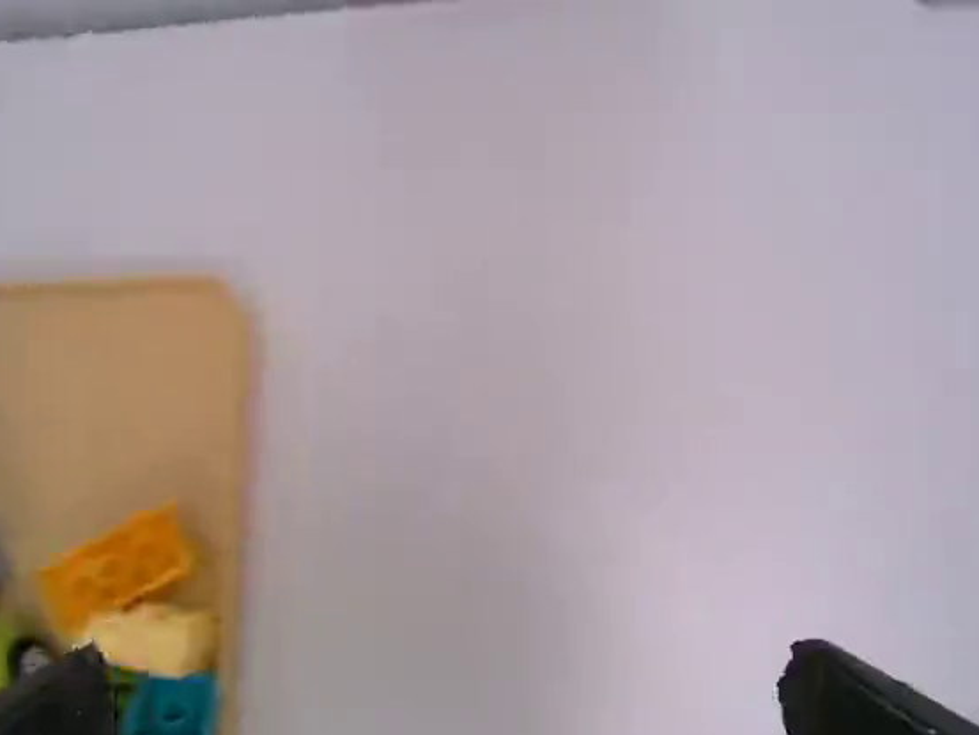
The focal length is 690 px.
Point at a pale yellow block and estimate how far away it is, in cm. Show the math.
Location: (153, 638)
Opposite edges: (87, 633), (216, 645)
Span in pixels = √((216 - 87)² + (645 - 633)²) = 130 px
True span ≈ 5.2 cm
Depth = focal length · true span / span in pixels = 690 · 5.2 / 130 = 27.6 cm
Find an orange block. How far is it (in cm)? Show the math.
Location: (115, 567)
Opposite edges: (49, 605), (183, 533)
Span in pixels = √((183 - 49)² + (605 - 533)²) = 152 px
True span ≈ 6.5 cm
Depth = focal length · true span / span in pixels = 690 · 6.5 / 152 = 29.5 cm
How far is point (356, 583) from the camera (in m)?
0.310
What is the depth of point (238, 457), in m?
0.324
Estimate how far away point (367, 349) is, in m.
0.332
